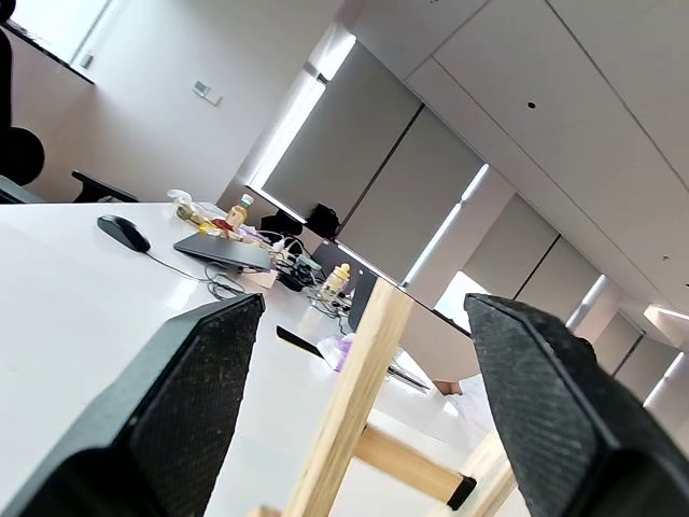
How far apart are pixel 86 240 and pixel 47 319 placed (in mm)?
276

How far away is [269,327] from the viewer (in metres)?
0.716

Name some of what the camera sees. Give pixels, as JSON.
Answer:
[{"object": "standing leg", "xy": [355, 400]}]

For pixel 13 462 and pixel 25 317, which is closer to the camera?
pixel 13 462

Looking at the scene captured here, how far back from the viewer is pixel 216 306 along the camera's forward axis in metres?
0.080

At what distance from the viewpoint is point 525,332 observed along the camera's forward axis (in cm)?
6.8

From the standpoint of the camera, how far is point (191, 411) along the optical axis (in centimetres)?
6.3

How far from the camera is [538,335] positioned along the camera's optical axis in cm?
6.6

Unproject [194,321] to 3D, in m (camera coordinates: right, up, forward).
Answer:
(-0.034, -0.009, 0.069)

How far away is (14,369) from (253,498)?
0.228m

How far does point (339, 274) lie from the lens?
1385 mm

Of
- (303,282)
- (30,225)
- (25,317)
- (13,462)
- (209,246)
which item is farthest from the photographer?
(303,282)

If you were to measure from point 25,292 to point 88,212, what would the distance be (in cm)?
40.3

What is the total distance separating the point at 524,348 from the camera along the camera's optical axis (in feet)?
0.222

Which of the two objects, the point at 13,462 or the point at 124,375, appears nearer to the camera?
the point at 124,375

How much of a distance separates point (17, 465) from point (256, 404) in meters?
0.249

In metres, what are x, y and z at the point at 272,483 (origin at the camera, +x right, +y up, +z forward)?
(-0.084, -0.205, 0.331)

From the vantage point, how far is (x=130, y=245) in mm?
639
